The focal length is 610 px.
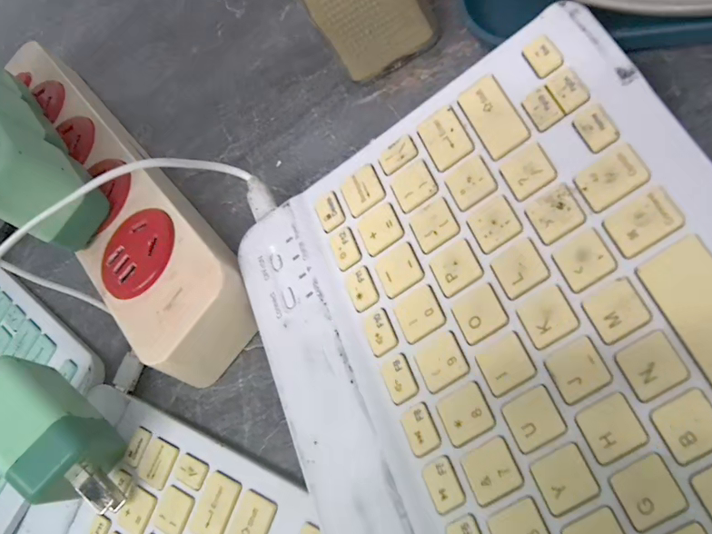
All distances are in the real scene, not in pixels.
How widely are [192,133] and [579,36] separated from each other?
193 millimetres

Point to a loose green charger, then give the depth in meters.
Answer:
(39, 440), 0.207 meters

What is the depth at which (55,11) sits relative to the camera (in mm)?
443

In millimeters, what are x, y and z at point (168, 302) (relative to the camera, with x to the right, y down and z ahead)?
(-70, 13, 233)

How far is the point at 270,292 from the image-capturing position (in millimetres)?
226

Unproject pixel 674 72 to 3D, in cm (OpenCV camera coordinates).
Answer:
(10.8, -6.1, 20.2)

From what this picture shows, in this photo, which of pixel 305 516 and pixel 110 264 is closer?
pixel 305 516

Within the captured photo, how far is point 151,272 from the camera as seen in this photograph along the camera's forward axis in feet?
0.793

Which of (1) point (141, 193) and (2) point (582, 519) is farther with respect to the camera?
(1) point (141, 193)

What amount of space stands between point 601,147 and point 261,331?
12.9 cm

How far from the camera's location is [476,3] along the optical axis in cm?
24.3

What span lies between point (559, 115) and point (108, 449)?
0.638ft

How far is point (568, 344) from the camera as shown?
17.2cm

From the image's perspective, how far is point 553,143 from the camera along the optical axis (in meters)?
0.195

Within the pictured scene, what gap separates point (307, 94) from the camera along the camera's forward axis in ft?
0.935

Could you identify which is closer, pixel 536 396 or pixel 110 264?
pixel 536 396

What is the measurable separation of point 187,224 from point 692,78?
0.189m

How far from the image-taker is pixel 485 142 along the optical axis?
0.674ft
